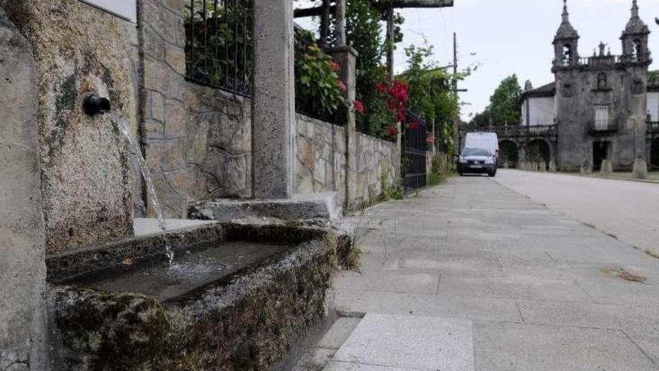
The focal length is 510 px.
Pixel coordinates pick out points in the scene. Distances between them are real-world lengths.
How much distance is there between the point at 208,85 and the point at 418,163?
9403 millimetres

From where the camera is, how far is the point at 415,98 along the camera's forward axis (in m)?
14.0

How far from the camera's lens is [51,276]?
4.79 ft

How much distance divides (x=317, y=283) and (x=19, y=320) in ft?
3.81

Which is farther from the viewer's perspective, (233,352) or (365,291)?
(365,291)

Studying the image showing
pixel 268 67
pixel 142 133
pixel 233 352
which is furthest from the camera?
pixel 268 67

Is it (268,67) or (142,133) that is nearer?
(142,133)

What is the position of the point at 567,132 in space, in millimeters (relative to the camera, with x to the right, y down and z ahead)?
(25225, -5641, 54219)

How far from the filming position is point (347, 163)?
6.95 m

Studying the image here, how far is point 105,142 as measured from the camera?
1.77 meters

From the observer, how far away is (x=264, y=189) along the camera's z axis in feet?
11.6

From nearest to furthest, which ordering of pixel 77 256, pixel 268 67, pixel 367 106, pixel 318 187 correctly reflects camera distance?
pixel 77 256 < pixel 268 67 < pixel 318 187 < pixel 367 106

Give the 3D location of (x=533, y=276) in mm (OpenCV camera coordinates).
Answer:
(1342, 596, 3361)

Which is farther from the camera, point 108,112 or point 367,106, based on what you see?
point 367,106

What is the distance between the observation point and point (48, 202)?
5.01 ft

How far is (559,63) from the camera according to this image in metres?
55.0

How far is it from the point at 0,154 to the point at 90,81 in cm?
75

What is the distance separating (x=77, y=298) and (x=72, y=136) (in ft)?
2.28

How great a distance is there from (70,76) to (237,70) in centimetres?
294

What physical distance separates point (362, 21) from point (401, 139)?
3292 millimetres

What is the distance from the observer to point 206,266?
6.14 ft

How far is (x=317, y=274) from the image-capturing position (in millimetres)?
2021

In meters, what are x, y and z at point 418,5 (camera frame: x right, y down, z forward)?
(1.80, -3.64, 10.34)
